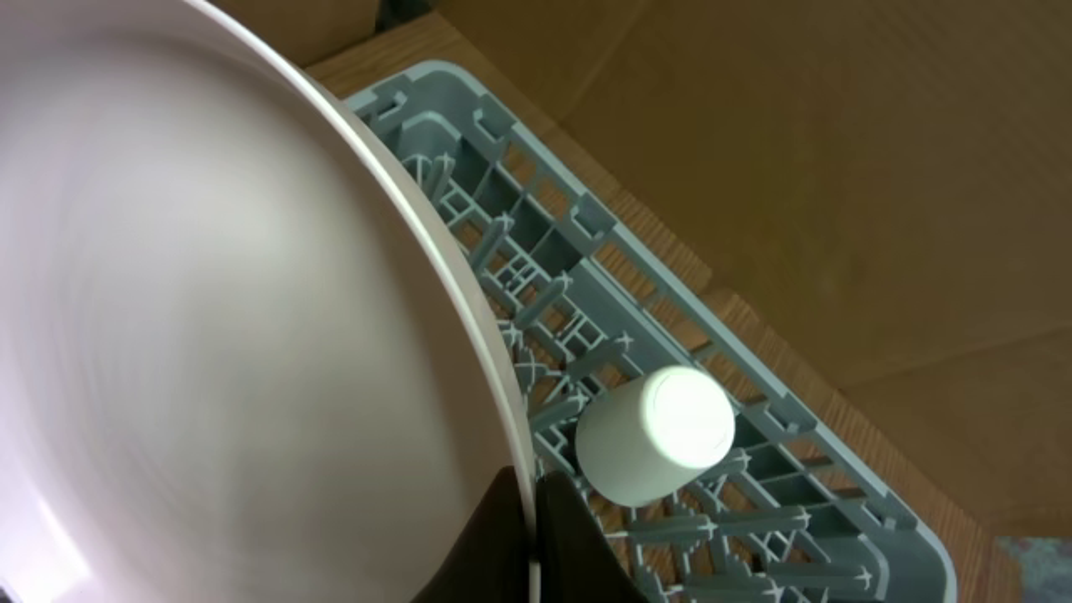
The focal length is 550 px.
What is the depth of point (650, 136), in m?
0.487
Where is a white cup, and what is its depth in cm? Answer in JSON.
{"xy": [659, 439], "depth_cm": 28.7}
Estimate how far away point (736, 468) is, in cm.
42.3
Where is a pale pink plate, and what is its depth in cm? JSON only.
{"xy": [220, 369], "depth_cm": 12.5}
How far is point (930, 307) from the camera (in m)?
0.435
